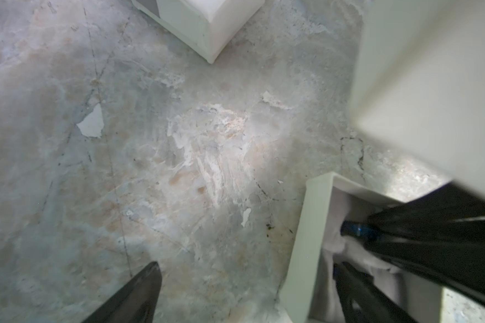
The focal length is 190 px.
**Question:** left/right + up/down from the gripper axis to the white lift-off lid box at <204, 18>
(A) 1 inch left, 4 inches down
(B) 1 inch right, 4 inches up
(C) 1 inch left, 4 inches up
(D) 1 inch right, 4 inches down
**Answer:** (C)

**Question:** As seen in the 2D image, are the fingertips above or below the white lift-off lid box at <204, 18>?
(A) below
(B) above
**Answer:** (A)

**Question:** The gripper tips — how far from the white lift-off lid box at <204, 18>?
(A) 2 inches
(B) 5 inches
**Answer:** (B)

